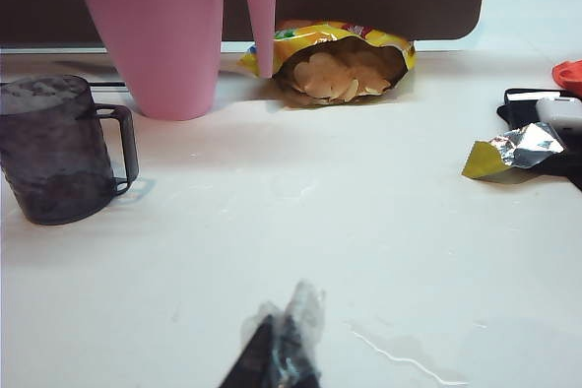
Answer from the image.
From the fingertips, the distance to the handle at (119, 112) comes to 306 mm.
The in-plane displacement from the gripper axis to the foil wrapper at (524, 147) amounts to 182 mm right and 123 mm down.
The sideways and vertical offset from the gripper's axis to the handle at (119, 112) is 155 mm left and 78 mm down.
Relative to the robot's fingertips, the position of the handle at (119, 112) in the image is higher.
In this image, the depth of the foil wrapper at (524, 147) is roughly 395 mm.
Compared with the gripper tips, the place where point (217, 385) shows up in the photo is lower.
